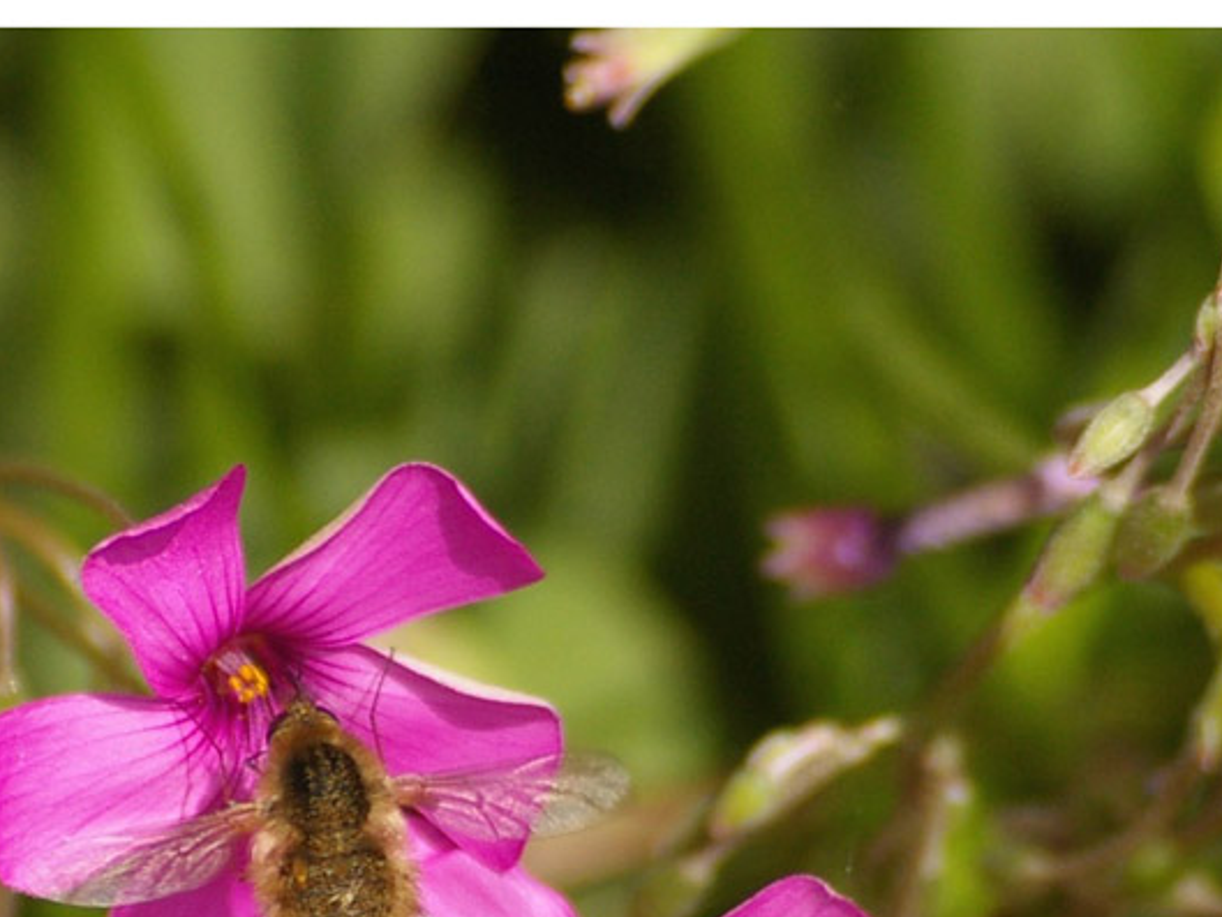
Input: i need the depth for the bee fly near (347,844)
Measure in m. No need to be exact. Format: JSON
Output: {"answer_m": 0.12}
